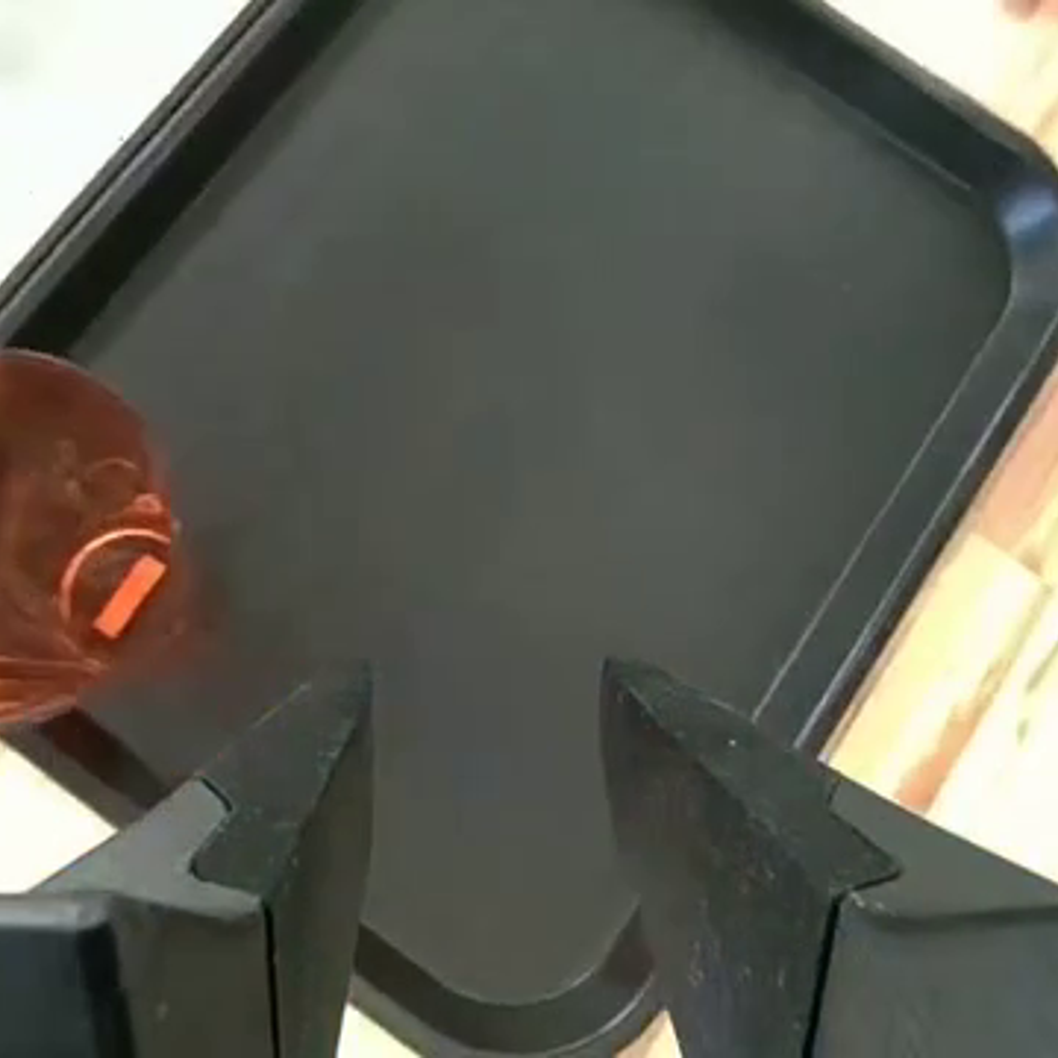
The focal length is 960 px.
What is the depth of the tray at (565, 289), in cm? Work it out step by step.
Real span ≈ 36.1 cm
Edge pixels: (94, 192), (857, 679)
Apparent span = sqrt((857 - 94)^2 + (679 - 192)^2) = 905 px
Distance from the camera = focal length * real span / apparent span = 960 * 36.1 / 905 = 38.3 cm
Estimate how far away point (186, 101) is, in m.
0.395
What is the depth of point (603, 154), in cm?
42.3
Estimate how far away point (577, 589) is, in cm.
39.0
